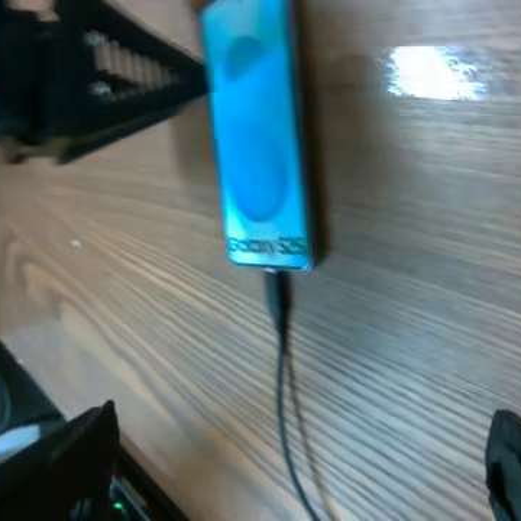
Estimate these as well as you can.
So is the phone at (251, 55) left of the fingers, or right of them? left
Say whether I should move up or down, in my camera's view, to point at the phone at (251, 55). up
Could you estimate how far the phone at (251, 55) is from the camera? 23.3 centimetres
